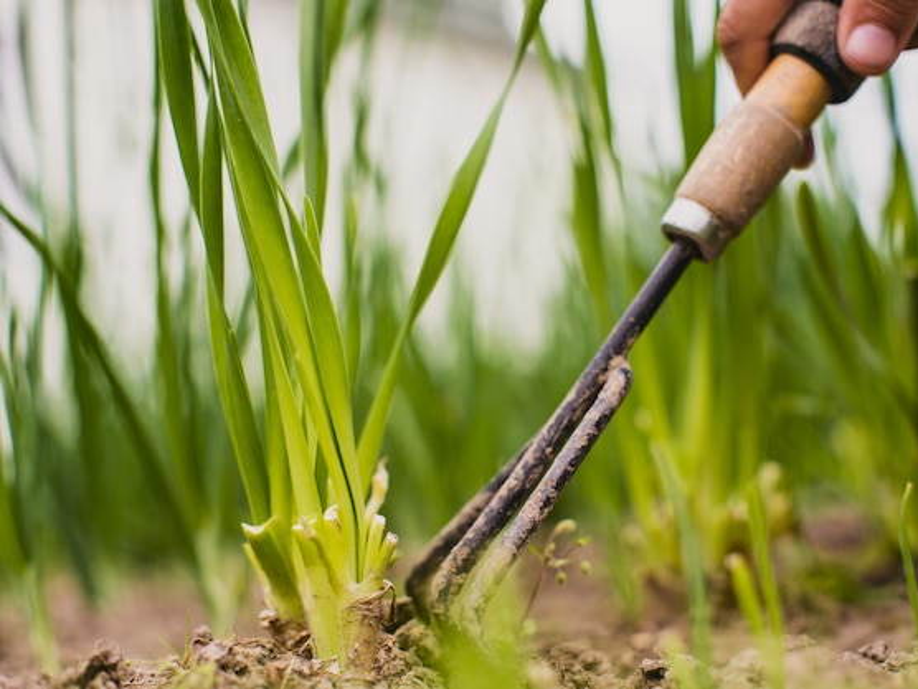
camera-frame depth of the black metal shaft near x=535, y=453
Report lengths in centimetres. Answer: 45
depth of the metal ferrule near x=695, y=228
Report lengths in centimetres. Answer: 47
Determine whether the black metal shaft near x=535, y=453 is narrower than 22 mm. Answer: Yes.
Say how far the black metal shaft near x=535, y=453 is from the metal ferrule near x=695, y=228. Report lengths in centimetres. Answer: 10
